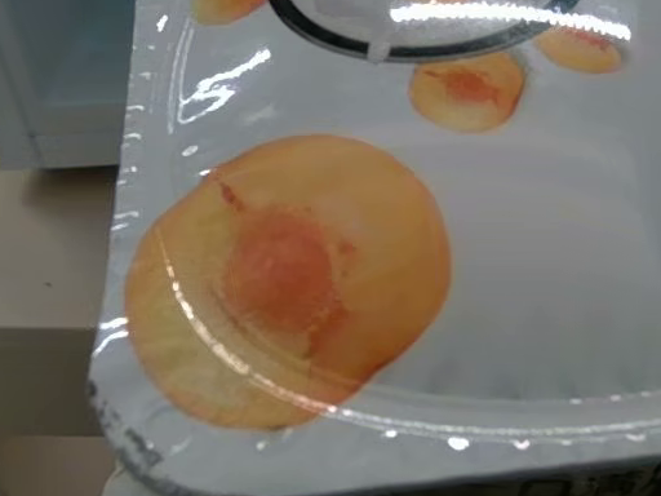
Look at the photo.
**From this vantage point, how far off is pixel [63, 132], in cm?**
41.6 cm

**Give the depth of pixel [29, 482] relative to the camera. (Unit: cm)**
55.2 cm

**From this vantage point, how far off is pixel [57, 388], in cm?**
41.6 cm

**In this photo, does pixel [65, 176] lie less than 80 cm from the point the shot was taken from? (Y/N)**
Y

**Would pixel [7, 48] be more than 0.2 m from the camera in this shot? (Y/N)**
Y

